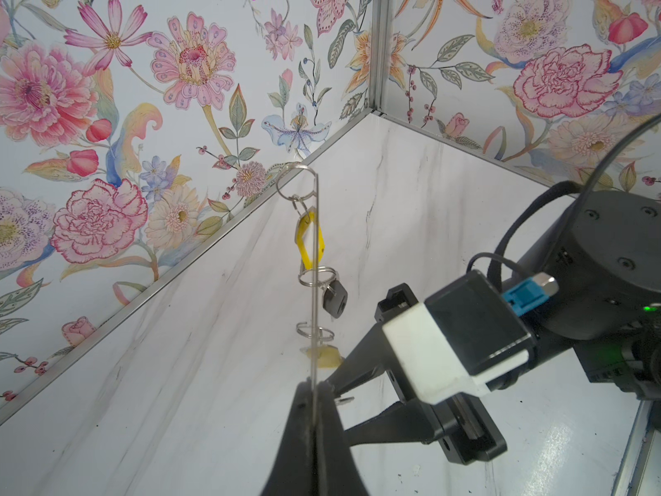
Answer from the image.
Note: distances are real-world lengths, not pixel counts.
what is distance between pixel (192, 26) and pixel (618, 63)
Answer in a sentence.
The actual distance between pixel (192, 26) and pixel (618, 63) is close to 0.725 m.
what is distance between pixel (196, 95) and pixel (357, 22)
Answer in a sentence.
The actual distance between pixel (196, 95) and pixel (357, 22) is close to 0.447 m.
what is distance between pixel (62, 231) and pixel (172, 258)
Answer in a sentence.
The actual distance between pixel (62, 231) and pixel (172, 258) is close to 0.203 m.
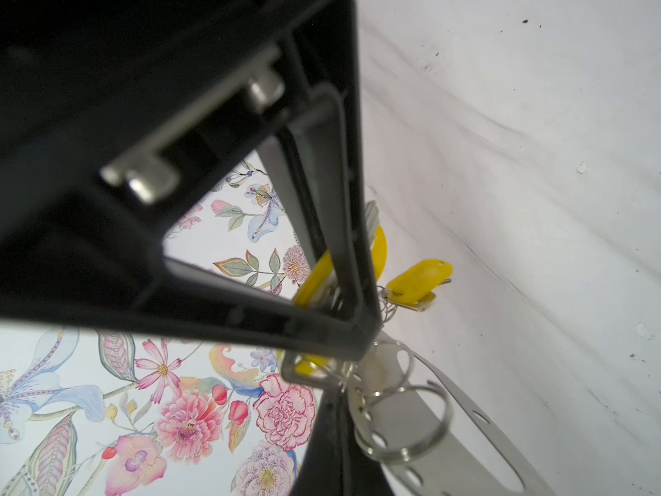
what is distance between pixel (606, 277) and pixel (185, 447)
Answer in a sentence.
The actual distance between pixel (606, 277) and pixel (185, 447) is close to 0.686 m.
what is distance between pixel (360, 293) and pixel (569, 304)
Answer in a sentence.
The actual distance between pixel (360, 293) and pixel (569, 304) is close to 0.299 m.
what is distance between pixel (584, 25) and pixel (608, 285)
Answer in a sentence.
The actual distance between pixel (584, 25) and pixel (608, 285) is close to 0.208 m.
